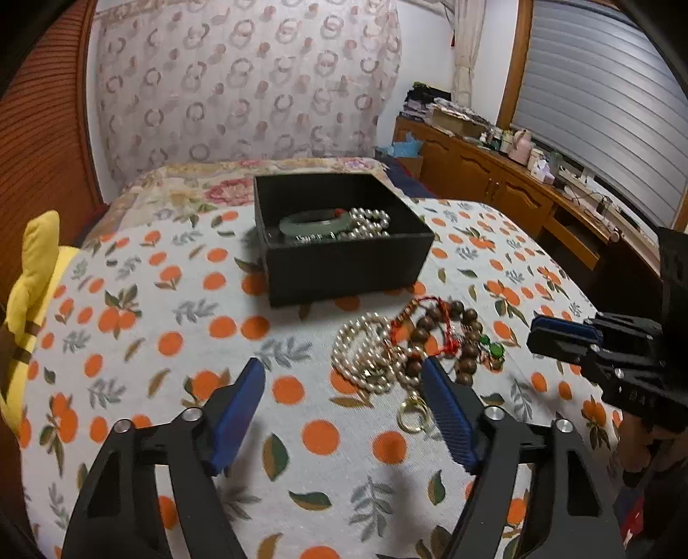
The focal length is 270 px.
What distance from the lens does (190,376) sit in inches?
5.67

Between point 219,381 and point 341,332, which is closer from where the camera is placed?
point 219,381

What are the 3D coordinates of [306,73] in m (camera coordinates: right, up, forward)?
(-0.269, 1.592, 1.414)

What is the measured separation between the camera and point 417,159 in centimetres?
170.7

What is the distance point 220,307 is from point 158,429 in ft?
0.44

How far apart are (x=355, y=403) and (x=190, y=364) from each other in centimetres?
11.0

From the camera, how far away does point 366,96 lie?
165.5 cm

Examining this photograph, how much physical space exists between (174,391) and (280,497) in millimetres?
91

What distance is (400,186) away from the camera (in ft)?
3.77

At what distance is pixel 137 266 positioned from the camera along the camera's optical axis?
0.20m

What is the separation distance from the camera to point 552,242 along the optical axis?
3.657 feet

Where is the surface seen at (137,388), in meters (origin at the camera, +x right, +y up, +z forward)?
(-0.136, -0.063, 0.127)

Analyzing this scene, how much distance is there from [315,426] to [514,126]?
2.20 m

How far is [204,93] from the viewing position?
1241mm

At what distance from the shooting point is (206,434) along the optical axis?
2.52 inches

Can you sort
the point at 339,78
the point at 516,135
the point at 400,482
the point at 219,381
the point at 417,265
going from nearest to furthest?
the point at 400,482, the point at 219,381, the point at 417,265, the point at 516,135, the point at 339,78

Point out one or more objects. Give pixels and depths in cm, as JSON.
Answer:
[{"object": "orange-print bedspread", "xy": [151, 301], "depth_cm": 17.8}, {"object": "open black rectangular box", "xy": [344, 262], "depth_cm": 18.3}]

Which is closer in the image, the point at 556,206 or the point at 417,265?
the point at 417,265
